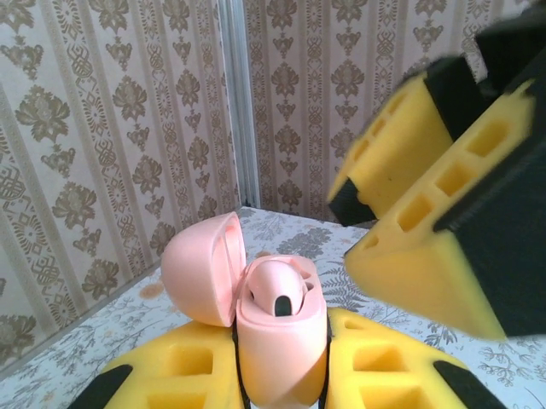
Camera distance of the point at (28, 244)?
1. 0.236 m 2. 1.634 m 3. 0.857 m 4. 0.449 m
4. 0.449 m
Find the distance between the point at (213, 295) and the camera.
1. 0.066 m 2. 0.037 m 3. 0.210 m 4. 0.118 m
1. 0.066 m
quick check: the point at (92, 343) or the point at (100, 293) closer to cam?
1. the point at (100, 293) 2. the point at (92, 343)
2. the point at (92, 343)
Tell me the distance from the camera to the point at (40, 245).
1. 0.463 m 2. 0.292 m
1. 0.463 m
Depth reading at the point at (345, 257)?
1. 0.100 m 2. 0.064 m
1. 0.100 m
